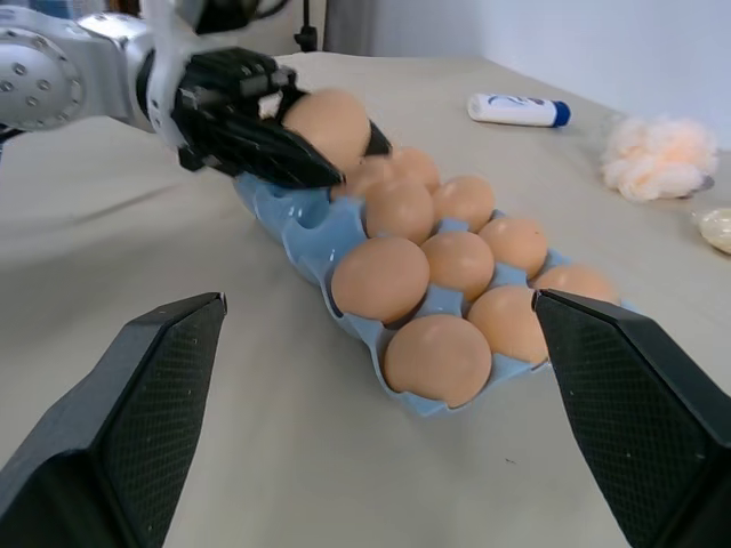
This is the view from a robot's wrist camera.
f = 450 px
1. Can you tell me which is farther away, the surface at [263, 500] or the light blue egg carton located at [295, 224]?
I think the light blue egg carton located at [295, 224].
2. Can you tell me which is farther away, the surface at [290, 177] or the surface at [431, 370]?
I think the surface at [290, 177].
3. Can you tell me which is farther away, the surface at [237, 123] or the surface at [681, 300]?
I think the surface at [681, 300].
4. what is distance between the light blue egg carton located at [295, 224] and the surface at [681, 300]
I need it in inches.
I'd say 10.6 in.
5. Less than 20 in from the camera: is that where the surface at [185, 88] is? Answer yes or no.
Yes
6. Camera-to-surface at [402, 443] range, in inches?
7.9 in.
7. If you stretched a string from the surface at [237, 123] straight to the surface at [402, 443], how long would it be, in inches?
About 6.6 in apart.
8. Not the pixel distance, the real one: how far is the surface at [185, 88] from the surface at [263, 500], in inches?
About 7.7 in, straight-line.
